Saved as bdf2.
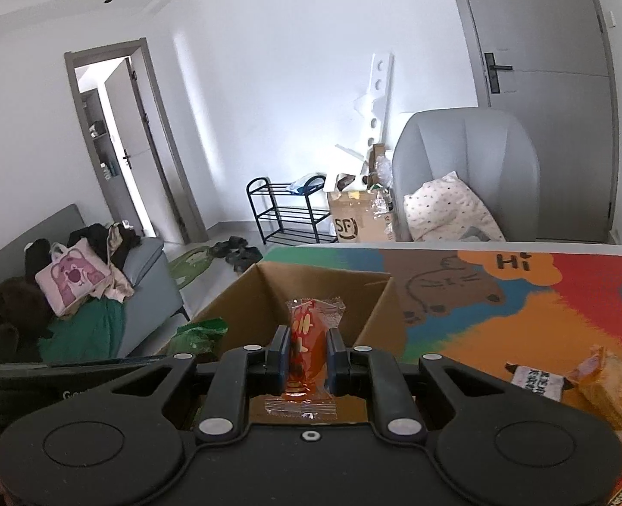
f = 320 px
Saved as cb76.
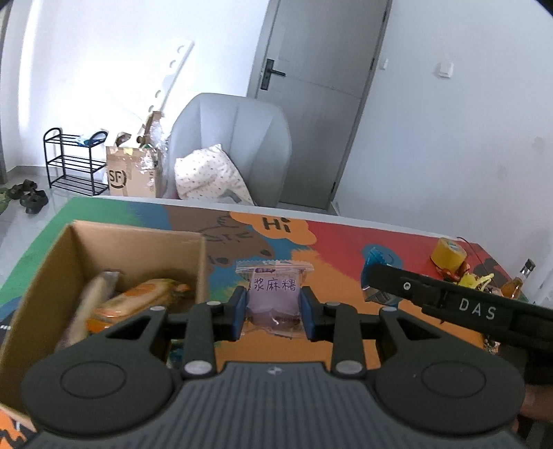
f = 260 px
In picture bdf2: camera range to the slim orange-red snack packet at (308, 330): 131 mm
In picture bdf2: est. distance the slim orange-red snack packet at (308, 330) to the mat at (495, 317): 290 mm
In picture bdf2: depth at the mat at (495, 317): 323 mm
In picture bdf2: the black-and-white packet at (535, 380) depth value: 202 mm
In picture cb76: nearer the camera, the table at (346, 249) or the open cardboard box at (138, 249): The open cardboard box
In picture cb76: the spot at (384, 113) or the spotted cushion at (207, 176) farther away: The spot at (384, 113)
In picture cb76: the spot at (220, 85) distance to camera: 1563 mm
